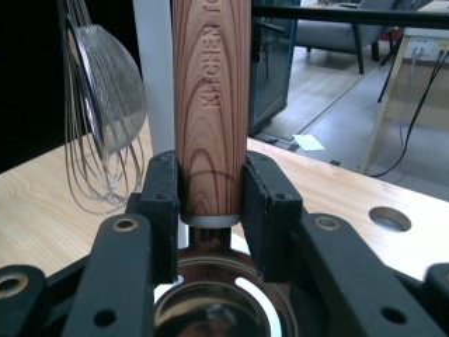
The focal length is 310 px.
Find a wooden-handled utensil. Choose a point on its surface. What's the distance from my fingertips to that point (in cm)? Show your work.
Where the fingertips would meet: at (215, 186), depth ≈ 11.2 cm
Wooden-handled utensil: at (212, 106), depth ≈ 8.8 cm
Ahead = object depth − fingertip depth = 8.8 − 11.2 = -2.4 cm
Right of the fingertips ≈ -0.3 cm
Down from the fingertips ≈ -2.5 cm
Distance = √(ahead² + right² + down²) = √((-2.4)² + (-0.3)² + (-2.5)²) = 3.5 cm
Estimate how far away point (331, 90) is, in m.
2.518
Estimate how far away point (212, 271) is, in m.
0.090
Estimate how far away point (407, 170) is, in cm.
157.0
